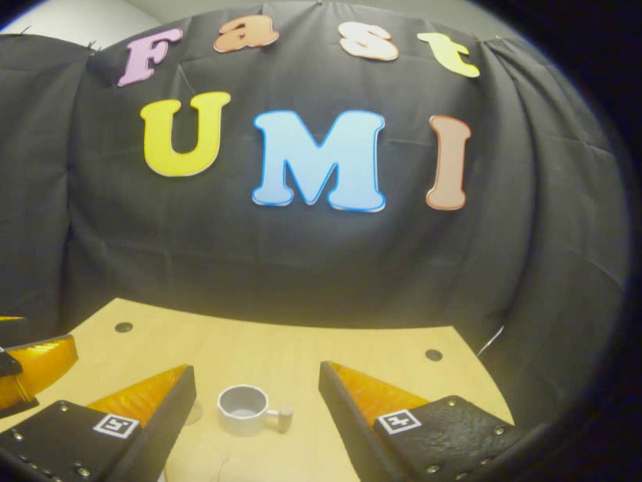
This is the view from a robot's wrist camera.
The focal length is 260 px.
From this vantage point, how far off is point column 253, row 100?
Answer: approximately 634mm
Give a pixel on a white cup, and its distance along the optical axis in millimeters.
Answer: column 244, row 411, 336mm
Using depth, how far is point column 52, row 239 from point column 185, row 257?
Answer: approximately 638mm
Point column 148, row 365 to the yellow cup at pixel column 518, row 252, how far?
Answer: yellow cup not visible
